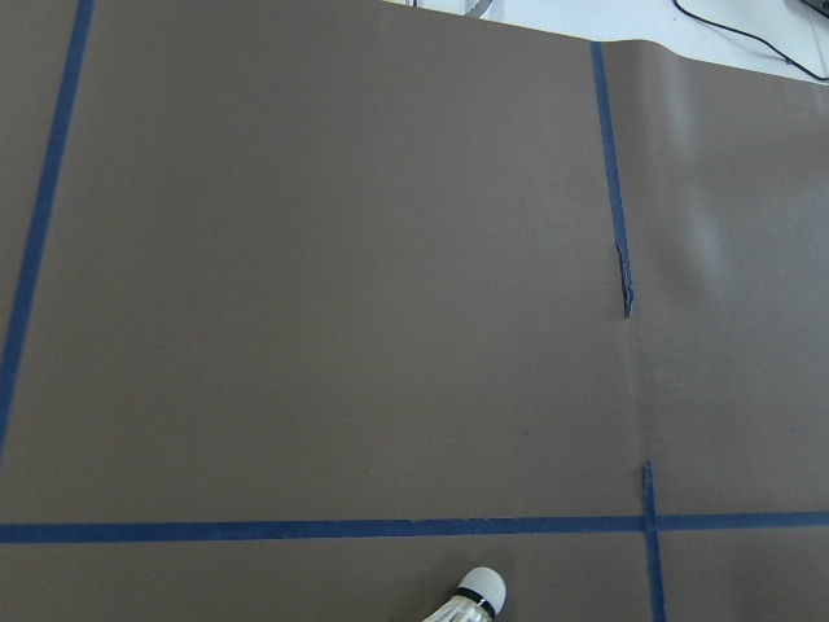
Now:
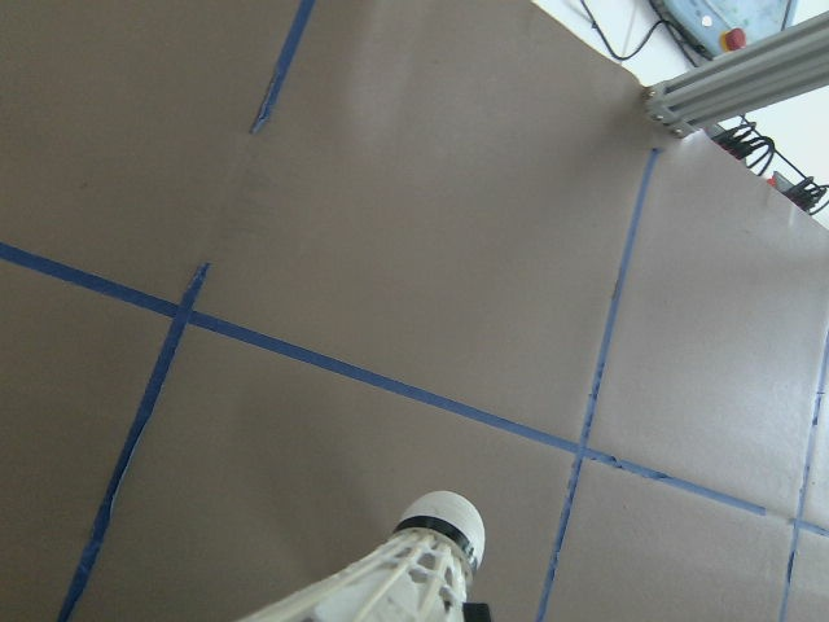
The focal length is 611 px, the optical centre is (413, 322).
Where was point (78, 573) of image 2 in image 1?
out of view
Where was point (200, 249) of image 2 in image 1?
[636, 451]
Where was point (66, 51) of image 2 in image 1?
[465, 313]
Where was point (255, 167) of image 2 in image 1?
[644, 348]
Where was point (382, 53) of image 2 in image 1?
[691, 189]
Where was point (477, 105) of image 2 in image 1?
[788, 197]
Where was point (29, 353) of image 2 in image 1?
[551, 620]
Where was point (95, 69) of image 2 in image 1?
[491, 319]
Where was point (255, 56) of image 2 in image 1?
[599, 244]
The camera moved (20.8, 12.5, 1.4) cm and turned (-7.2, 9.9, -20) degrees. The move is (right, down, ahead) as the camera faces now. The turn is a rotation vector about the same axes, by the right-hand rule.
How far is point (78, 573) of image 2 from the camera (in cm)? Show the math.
Match in image 1: out of view, so can't triangulate
Depth: about 40.2 cm
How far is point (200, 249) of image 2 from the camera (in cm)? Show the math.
Match in image 1: (636, 451)
Lens distortion: small
With the camera's turn undone = (636, 451) rotated by (7.2, -9.9, 20) degrees = (480, 416)
Parallax in x = 480 - 200 = 280 px
Pixels from centre = 480 - 413 = 67 px
Depth = (focal length * move right - pixels from centre * move ahead) / parallax = (611 * 20.8 - 67 * 1.4) / 280 = (12708.8 - 93.8) / 280 = 12615 / 280 = 45.1 cm
